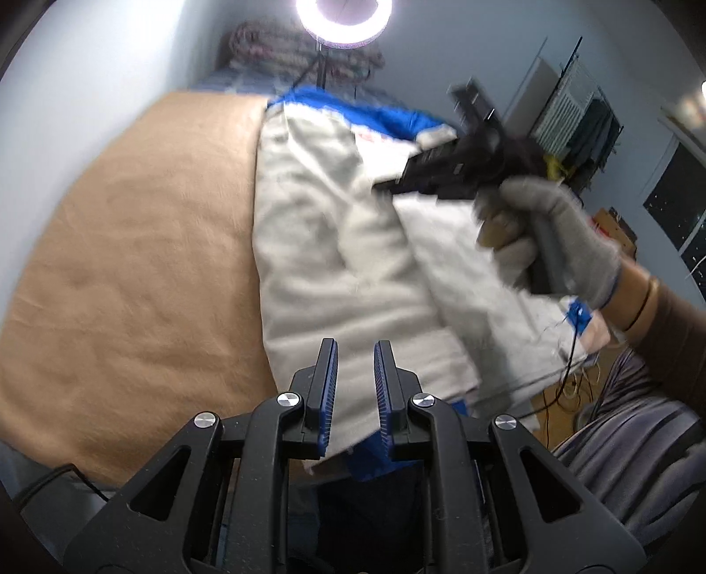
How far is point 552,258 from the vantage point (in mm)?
162

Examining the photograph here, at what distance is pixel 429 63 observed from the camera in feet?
4.539

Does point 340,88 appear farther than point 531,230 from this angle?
Yes

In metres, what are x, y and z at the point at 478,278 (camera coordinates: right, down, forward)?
(0.152, 0.000, 0.308)

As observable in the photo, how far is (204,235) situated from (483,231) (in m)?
0.236

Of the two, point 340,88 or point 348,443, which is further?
point 340,88

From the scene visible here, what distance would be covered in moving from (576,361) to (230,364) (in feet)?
1.333

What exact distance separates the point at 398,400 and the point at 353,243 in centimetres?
18.6

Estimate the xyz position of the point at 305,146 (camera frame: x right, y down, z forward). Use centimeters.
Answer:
(-6.8, -18.3, 33.8)

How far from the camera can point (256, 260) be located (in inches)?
8.18

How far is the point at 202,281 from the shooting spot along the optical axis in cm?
18.5

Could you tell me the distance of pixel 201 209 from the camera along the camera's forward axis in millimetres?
231

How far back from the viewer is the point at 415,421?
74mm

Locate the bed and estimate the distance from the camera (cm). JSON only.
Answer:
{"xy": [132, 274], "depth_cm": 16.0}

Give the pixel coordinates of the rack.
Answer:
[565, 103]

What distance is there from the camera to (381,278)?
23.2cm

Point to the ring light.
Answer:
(344, 19)

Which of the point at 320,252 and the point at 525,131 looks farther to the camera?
the point at 525,131

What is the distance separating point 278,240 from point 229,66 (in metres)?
1.208

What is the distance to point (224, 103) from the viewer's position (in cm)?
45.3
